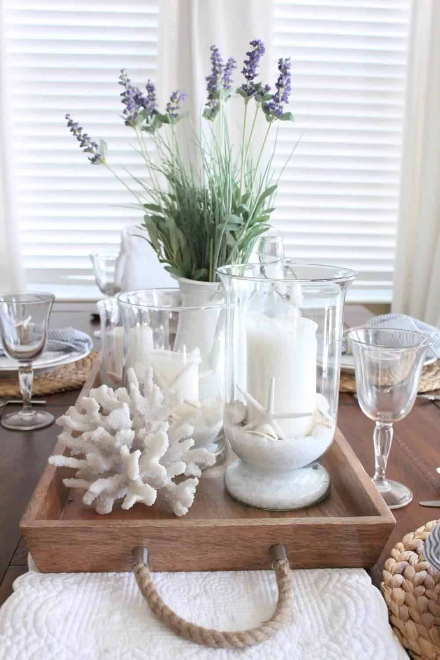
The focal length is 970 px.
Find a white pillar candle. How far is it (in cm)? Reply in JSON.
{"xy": [285, 368], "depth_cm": 96.9}
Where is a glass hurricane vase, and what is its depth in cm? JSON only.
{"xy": [281, 378], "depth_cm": 96.9}
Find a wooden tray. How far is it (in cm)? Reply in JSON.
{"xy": [210, 525], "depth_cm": 89.8}
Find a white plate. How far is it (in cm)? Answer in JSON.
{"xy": [350, 363], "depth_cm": 151.4}
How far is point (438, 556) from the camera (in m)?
0.831
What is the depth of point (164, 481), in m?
0.957
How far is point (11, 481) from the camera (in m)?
1.110
